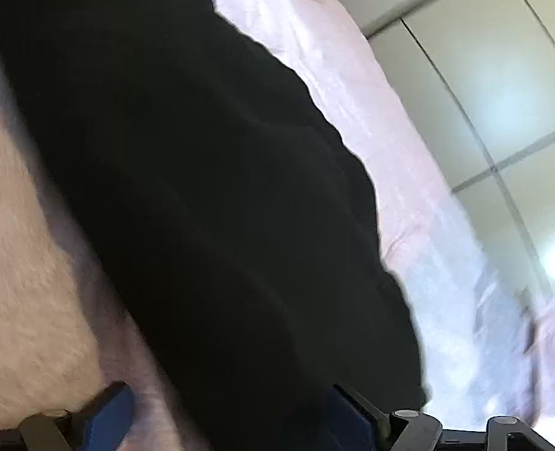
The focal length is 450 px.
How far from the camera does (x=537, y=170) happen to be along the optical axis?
1.733 m

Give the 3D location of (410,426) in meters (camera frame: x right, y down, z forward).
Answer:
(0.030, 0.042, 0.088)

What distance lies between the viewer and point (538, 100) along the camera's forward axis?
1660 mm

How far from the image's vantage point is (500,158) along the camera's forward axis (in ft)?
5.881

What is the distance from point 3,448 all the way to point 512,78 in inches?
81.16

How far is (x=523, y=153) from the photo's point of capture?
1742mm

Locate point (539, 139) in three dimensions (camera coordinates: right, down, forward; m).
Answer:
(1.132, -0.401, 1.699)

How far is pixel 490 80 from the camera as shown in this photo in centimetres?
173.5

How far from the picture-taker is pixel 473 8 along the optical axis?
5.531 ft

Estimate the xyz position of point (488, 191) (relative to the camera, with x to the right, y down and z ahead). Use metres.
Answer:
(0.932, -0.170, 1.844)

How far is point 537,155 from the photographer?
171.5 cm

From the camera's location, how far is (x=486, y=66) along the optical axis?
5.665 ft

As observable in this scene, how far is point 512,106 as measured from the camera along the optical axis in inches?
67.62
